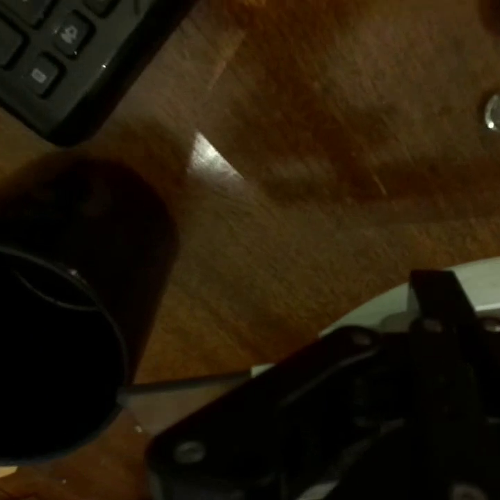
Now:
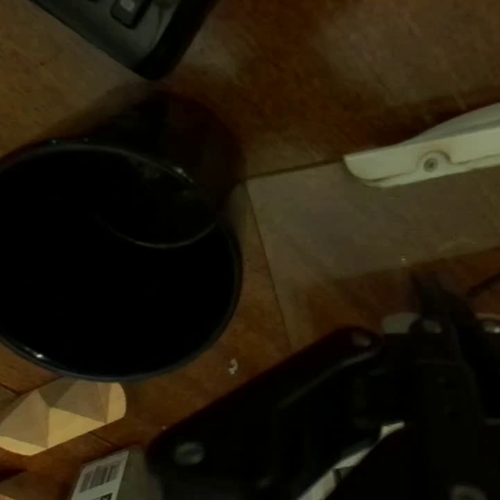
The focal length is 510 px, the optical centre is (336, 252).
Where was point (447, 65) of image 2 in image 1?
[371, 153]
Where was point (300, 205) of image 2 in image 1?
[218, 273]
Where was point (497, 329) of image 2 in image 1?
on the gripper
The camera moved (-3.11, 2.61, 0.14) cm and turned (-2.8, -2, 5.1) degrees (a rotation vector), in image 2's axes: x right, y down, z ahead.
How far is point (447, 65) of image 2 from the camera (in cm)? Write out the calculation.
Match in image 1: (371, 153)
Lens distortion: small
With the camera's turn undone = (371, 153) rotated by (2.8, 2, -5.1) degrees = (379, 123)
Shift in x = 379 - 447 = -68 px
Pixels from centre = 379 - 336 = 43 px
Depth = (focal length * move right - pixels from centre * move ahead) / shift = (510 * (-3.11) - 43 * 0.14) / (-68) = (-1586.1 - 6.02) / (-68) = -1592.12 / (-68) = 23.4 cm
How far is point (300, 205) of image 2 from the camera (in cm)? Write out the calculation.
Match in image 1: (218, 273)
Lens distortion: small
With the camera's turn undone = (218, 273) rotated by (2.8, 2, -5.1) degrees = (238, 258)
Shift in x = 238 - 300 = -62 px
Pixels from centre = 238 - 336 = -98 px
Depth = (focal length * move right - pixels from centre * move ahead) / shift = (510 * (-3.11) - (-98) * 0.14) / (-62) = (-1586.1 - (-13.72)) / (-62) = -1572.38 / (-62) = 25.4 cm
